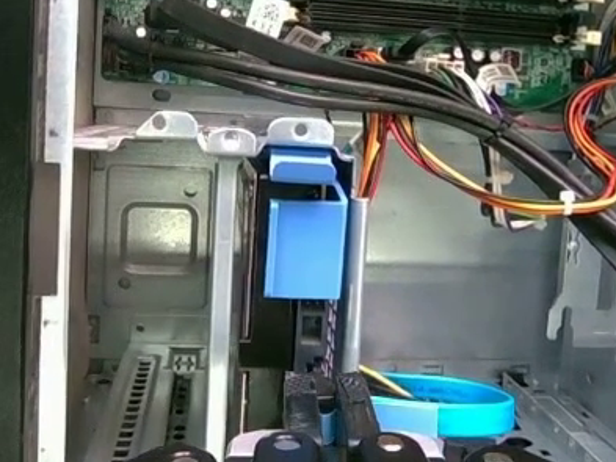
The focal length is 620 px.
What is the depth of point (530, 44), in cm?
31.6
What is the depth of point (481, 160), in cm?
33.2
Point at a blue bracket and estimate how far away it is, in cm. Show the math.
Pixel: (308, 231)
Edges: (304, 298), (310, 149)
Size in pixels = sqrt((310 - 304)^2 + (298 - 149)^2) = 149 px
Actual size ≈ 4.0 cm
Distance from the camera = focal length * actual size / size in pixels = 620 * 4.0 / 149 = 16.6 cm
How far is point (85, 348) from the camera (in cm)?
28.8
